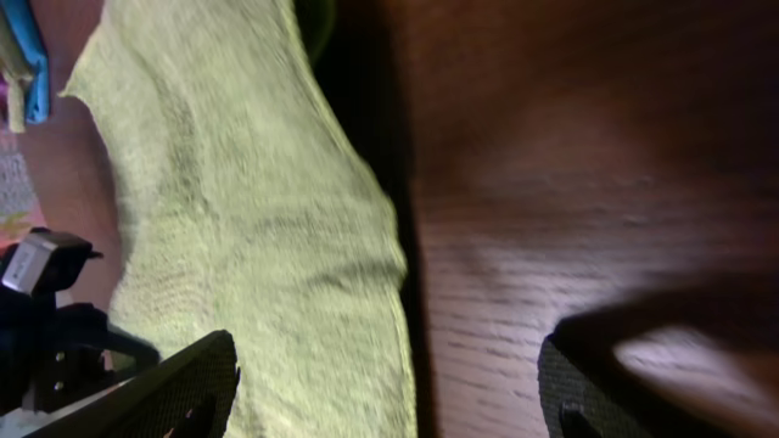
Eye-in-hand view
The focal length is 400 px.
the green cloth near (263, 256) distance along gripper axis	0.07 m
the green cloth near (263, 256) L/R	left
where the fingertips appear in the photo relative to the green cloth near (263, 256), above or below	below
